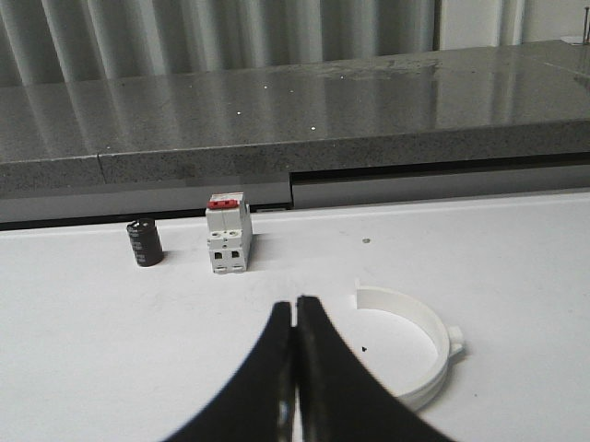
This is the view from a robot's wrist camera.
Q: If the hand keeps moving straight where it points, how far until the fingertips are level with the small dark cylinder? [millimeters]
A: ~344 millimeters
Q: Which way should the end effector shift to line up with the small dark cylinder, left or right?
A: left
